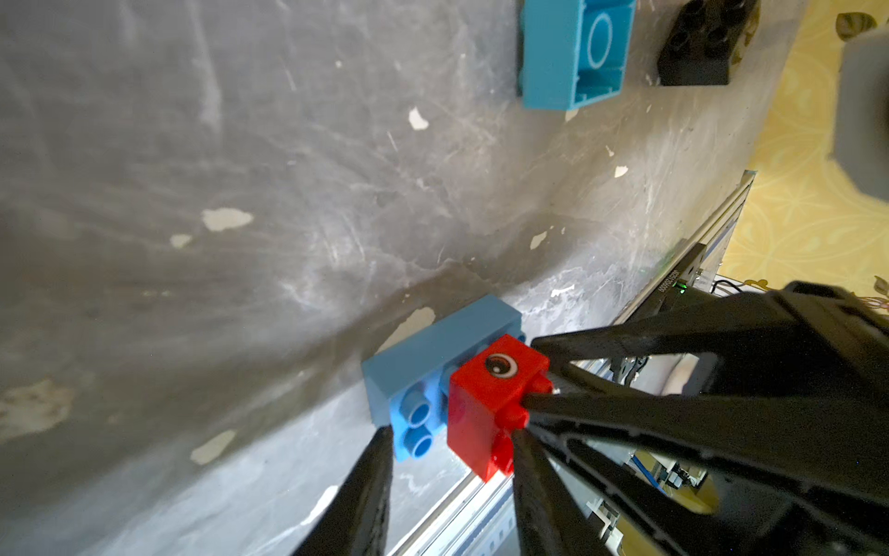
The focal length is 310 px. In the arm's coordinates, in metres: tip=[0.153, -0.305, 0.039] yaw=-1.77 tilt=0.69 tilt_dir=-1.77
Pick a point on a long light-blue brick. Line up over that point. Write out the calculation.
Long light-blue brick: pixel (432, 356)
Going straight down, the gripper lands at: (426, 421)
Offset right in the picture: about 0.010 m
Offset up in the picture: about 0.014 m
Picture right, in the arm's axes = (cos(yaw), sin(yaw)) = (cos(-1.77), sin(-1.77)) = (-0.198, -0.980)
Picture up, in the arm's axes = (-sin(yaw), cos(yaw)) = (0.980, -0.198)
Move = offset right * picture right + offset up * picture up = 0.010 * (-0.198, -0.980) + 0.014 * (0.980, -0.198) = (0.012, -0.013) m
Target = tip + move = (0.153, -0.305) + (0.012, -0.013) = (0.165, -0.318) m
Length of the move = sqrt(0.012^2 + (-0.013)^2) = 0.018 m
Lined up to begin with (within 0.02 m)? 0.018 < 0.02, so yes
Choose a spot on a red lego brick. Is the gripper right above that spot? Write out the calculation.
Red lego brick: pixel (491, 409)
Going straight down, the gripper lands at: (426, 421)
Offset right in the picture: about 0.013 m
Offset up in the picture: about 0.011 m
Picture right, in the arm's axes = (cos(yaw), sin(yaw)) = (cos(-1.77), sin(-1.77)) = (-0.198, -0.980)
Picture up, in the arm's axes = (-sin(yaw), cos(yaw)) = (0.980, -0.198)
Move = offset right * picture right + offset up * picture up = 0.013 * (-0.198, -0.980) + 0.011 * (0.980, -0.198) = (0.008, -0.015) m
Target = tip + move = (0.153, -0.305) + (0.008, -0.015) = (0.161, -0.320) m
Length of the move = sqrt(0.008^2 + (-0.015)^2) = 0.017 m
Lined up (within 0.02 m)? 0.017 < 0.02, so yes
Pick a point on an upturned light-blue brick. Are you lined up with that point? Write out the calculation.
Upturned light-blue brick: pixel (572, 53)
Going straight down, the gripper lands at: (426, 421)
Offset right in the picture: about 0.056 m
Offset up in the picture: about 0.100 m
Picture right, in the arm's axes = (cos(yaw), sin(yaw)) = (cos(-1.77), sin(-1.77)) = (-0.198, -0.980)
Picture up, in the arm's axes = (-sin(yaw), cos(yaw)) = (0.980, -0.198)
Move = offset right * picture right + offset up * picture up = 0.056 * (-0.198, -0.980) + 0.100 * (0.980, -0.198) = (0.087, -0.075) m
Target = tip + move = (0.153, -0.305) + (0.087, -0.075) = (0.240, -0.380) m
Length of the move = sqrt(0.087^2 + (-0.075)^2) = 0.115 m
Lined up (within 0.02 m)? 0.115 >= 0.02, so no
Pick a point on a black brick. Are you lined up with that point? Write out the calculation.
Black brick: pixel (698, 42)
Going straight down, the gripper lands at: (426, 421)
Offset right in the picture: about 0.183 m
Offset up in the picture: about 0.113 m
Picture right, in the arm's axes = (cos(yaw), sin(yaw)) = (cos(-1.77), sin(-1.77)) = (-0.198, -0.980)
Picture up, in the arm's axes = (-sin(yaw), cos(yaw)) = (0.980, -0.198)
Move = offset right * picture right + offset up * picture up = 0.183 * (-0.198, -0.980) + 0.113 * (0.980, -0.198) = (0.075, -0.202) m
Target = tip + move = (0.153, -0.305) + (0.075, -0.202) = (0.228, -0.507) m
Length of the move = sqrt(0.075^2 + (-0.202)^2) = 0.215 m
Lined up (within 0.02 m)? 0.215 >= 0.02, so no
